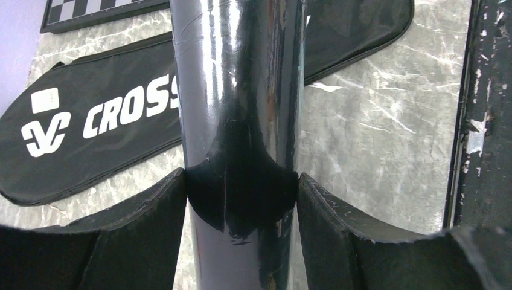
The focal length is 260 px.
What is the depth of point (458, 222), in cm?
21.5
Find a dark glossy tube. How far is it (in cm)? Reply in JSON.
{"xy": [239, 36], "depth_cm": 10.4}
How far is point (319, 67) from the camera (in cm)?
27.6
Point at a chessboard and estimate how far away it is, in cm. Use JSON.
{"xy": [70, 14], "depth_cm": 45.8}
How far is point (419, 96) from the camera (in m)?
0.243
